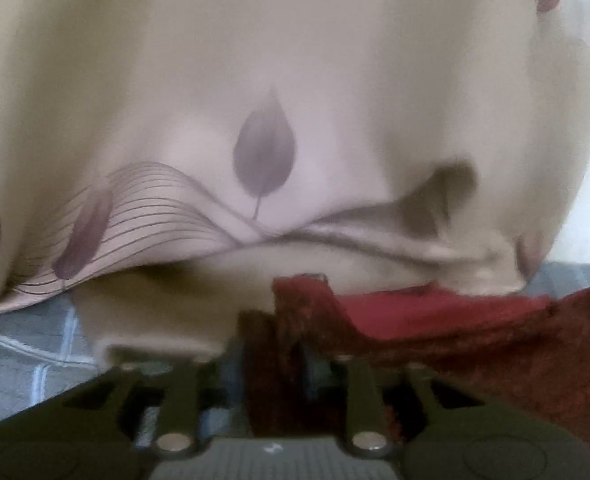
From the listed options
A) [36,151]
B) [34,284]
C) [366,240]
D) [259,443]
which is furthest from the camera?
[366,240]

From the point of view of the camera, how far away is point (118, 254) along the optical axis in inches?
8.13

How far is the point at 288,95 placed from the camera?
25.5cm

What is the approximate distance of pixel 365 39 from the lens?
22.7 cm

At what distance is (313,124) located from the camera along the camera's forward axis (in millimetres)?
260

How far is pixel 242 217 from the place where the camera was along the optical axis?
0.851 feet

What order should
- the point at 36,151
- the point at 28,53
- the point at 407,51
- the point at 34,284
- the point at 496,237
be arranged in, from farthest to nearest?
the point at 496,237 → the point at 407,51 → the point at 34,284 → the point at 36,151 → the point at 28,53

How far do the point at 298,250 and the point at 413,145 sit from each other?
4.98 inches

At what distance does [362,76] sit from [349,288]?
0.558 feet

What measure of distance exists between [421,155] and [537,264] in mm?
244

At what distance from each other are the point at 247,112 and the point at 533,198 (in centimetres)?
33.8

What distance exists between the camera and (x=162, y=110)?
23.8 centimetres

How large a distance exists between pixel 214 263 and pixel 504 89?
0.857ft

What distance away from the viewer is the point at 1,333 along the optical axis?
5.96 inches

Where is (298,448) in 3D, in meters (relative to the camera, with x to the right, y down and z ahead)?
(0.001, 0.040, 0.056)

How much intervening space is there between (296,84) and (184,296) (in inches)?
7.30

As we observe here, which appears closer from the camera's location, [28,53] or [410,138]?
[28,53]

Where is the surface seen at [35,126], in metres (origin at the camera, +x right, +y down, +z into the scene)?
(-0.143, -0.067, 0.137)

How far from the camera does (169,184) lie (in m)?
0.23

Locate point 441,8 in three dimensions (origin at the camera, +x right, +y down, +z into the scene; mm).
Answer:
(113, -176, 187)

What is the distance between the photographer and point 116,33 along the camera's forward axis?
16.6cm

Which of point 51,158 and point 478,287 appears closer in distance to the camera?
point 51,158
